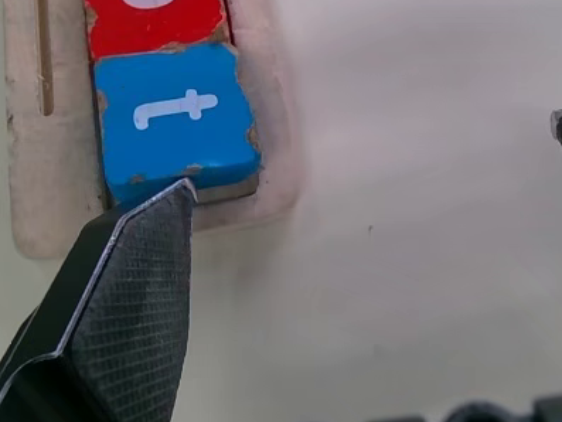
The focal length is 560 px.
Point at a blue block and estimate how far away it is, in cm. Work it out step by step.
Position in the image: (176, 115)
Edge pixels: (101, 131), (250, 110)
Apparent span = √((250 − 101)² + (131 − 110)²) = 150 px
Actual span ≈ 3.0 cm
Distance = focal length × actual span ÷ apparent span = 560 × 3.0 ÷ 150 = 11.2 cm
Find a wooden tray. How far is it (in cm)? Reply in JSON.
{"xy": [53, 147], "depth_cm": 11.3}
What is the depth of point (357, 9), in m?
0.142
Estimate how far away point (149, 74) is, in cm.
11.8
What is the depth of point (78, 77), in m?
0.119
